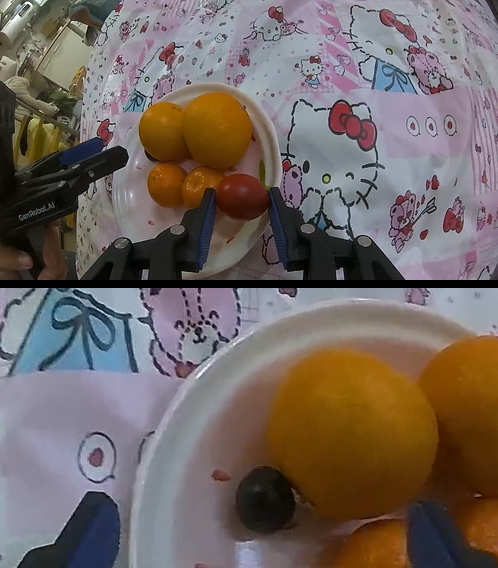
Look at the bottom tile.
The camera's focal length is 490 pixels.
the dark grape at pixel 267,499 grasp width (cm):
2.2
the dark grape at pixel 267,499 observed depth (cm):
16.5
